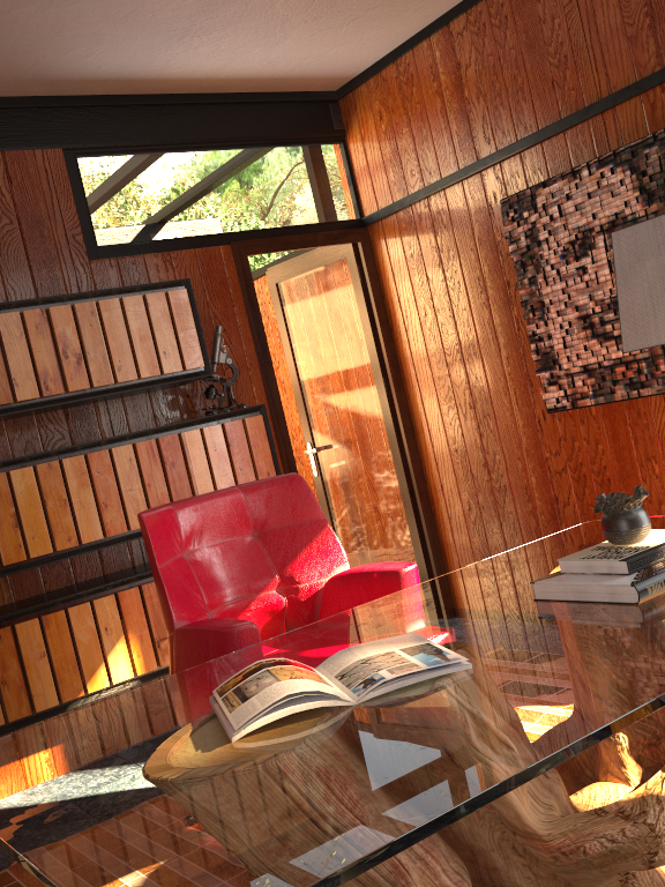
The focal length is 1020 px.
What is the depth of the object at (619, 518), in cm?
214.9
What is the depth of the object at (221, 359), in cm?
413.6
